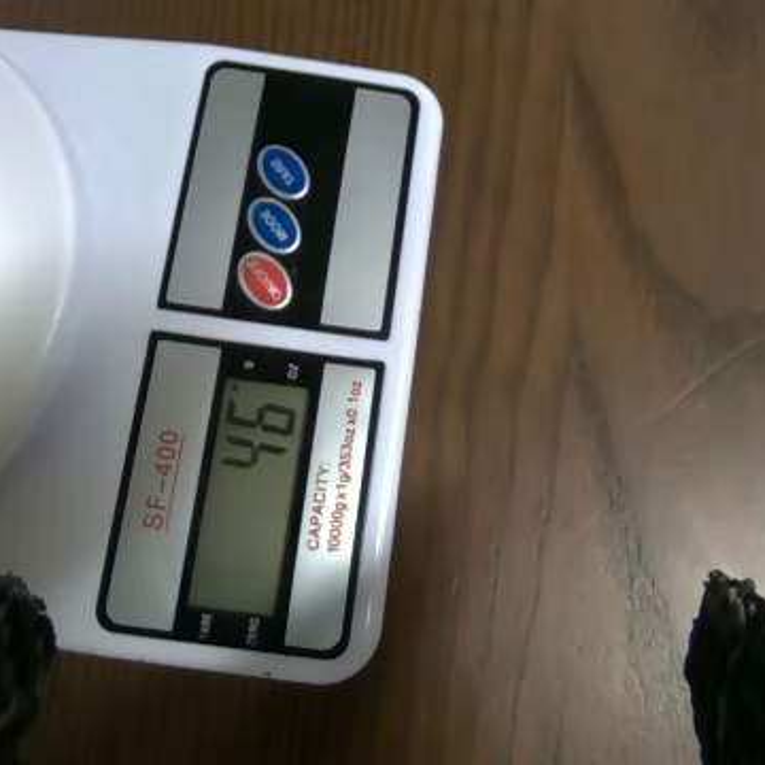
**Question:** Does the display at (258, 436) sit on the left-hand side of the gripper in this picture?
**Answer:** yep

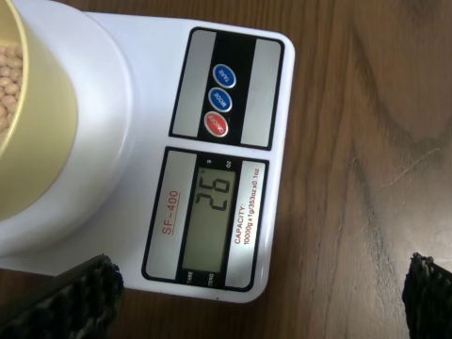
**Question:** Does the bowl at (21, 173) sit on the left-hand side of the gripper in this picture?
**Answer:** yep

